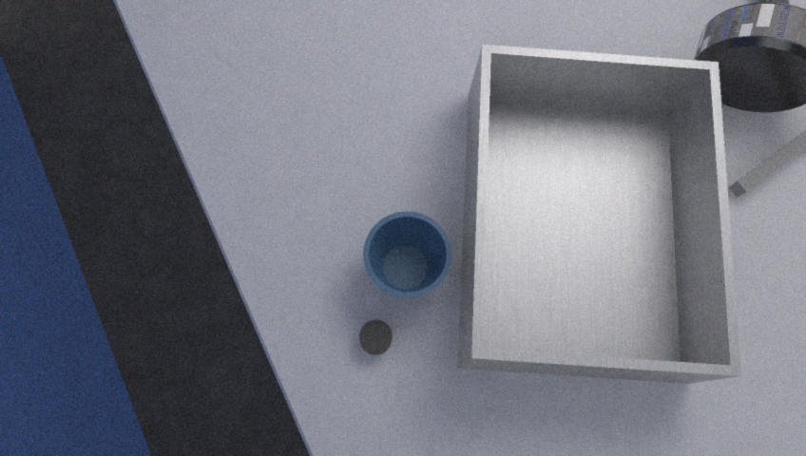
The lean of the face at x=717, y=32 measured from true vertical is 22 degrees.
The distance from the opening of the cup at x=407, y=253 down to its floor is 37 mm.
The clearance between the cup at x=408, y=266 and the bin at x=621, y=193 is 11 mm.
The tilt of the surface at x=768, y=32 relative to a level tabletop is 21 degrees.
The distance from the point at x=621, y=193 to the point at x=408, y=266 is 160 mm.
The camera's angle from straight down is 16 degrees.
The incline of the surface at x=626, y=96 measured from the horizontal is 90 degrees.
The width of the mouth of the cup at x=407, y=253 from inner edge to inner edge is 48 mm.
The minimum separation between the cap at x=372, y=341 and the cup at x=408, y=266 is 19 mm.
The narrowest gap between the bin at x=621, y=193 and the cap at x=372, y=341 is 44 mm.
